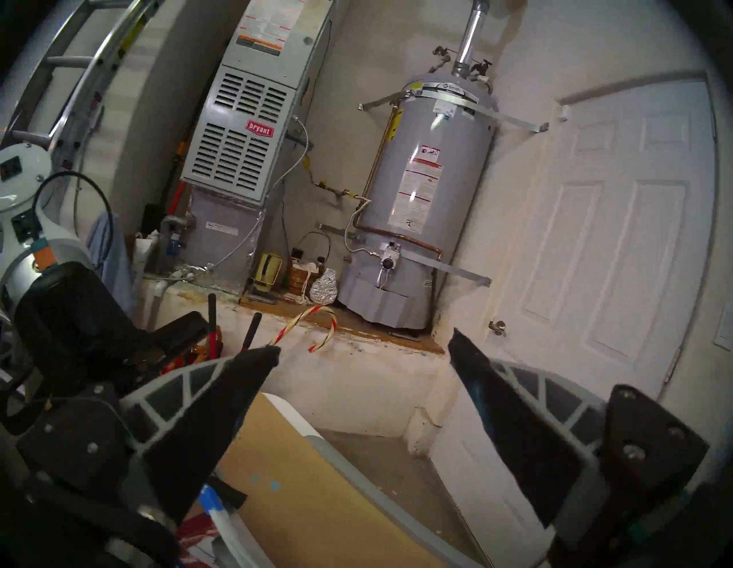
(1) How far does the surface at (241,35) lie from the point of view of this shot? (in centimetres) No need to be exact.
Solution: 97 cm
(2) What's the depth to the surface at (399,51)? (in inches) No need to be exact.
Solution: 71 in
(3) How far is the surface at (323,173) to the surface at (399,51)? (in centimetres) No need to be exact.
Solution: 105 cm
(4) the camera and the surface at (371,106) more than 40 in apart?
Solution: yep
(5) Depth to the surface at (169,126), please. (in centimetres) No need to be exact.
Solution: 123 cm
